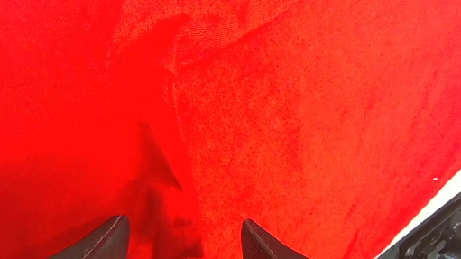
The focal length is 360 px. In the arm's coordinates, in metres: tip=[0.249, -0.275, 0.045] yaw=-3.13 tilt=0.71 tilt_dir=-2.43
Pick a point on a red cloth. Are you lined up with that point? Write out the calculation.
Red cloth: pixel (305, 94)
Spot straight below the gripper: (157, 205)
Gap right in the image ≈ 0.093 m
Gap up in the image ≈ 0.042 m
Image right, in the arm's axes = (cos(yaw), sin(yaw)) = (cos(-3.13), sin(-3.13)) = (-1.000, -0.012)
Image up, in the arm's axes = (-sin(yaw), cos(yaw)) = (0.012, -1.000)
Move = gap right × image right + gap up × image up = 0.093 × (-1.000, -0.012) + 0.042 × (0.012, -1.000) = (-0.092, -0.043) m
Target = tip + move = (0.249, -0.275) + (-0.092, -0.043) = (0.157, -0.318) m
Length of the move = √((-0.092)² + (-0.043)²) = 0.102 m
Lined up (within 0.02 m)? 0.102 ≥ 0.02, so no
